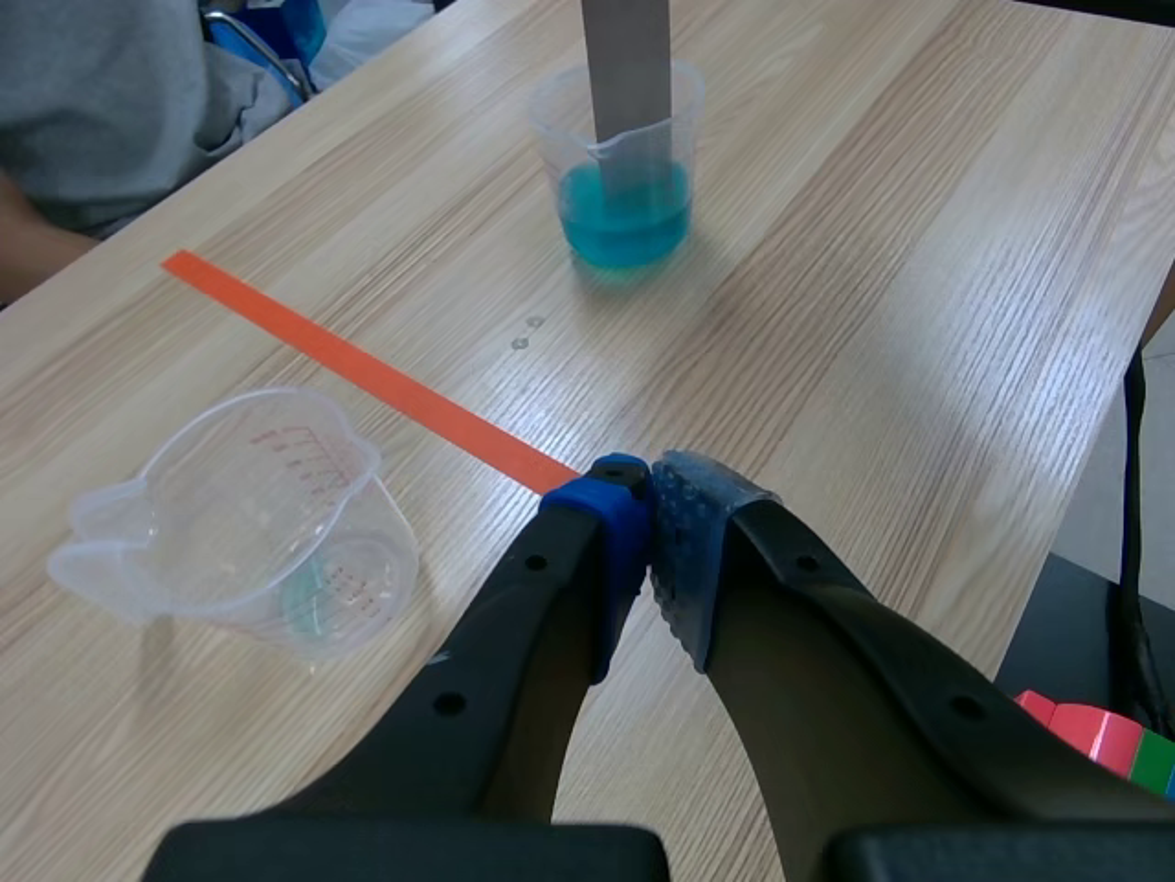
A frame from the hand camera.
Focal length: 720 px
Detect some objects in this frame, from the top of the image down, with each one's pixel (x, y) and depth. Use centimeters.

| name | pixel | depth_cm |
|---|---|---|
| clear plastic measuring cup | [625, 199] | 37.9 |
| orange tape strip | [531, 467] | 35.5 |
| clear plastic measuring cup | [265, 517] | 32.1 |

